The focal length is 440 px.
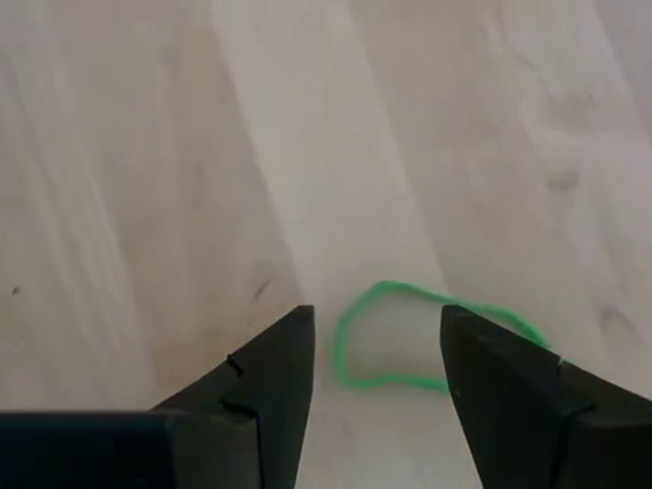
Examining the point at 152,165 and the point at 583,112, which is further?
the point at 583,112

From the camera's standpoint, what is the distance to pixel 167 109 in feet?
0.470

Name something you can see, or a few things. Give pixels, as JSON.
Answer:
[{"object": "green rubber band", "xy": [420, 338]}]

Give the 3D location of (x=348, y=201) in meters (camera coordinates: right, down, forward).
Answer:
(0.007, -0.014, 0.145)

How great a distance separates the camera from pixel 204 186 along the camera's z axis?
141 mm

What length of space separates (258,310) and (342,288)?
27 mm

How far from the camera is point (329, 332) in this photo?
138 millimetres

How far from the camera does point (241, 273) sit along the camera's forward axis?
0.452 feet

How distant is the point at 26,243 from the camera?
132mm

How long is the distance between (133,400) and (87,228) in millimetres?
53

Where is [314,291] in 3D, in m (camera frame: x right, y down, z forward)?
(-0.004, 0.015, 0.140)

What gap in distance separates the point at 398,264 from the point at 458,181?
36 millimetres

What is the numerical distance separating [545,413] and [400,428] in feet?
0.267

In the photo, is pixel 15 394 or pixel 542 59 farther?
pixel 542 59

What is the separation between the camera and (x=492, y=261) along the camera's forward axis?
14.8 cm

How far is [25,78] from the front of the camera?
140mm

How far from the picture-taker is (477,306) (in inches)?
5.70

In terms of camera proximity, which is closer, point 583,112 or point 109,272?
point 109,272
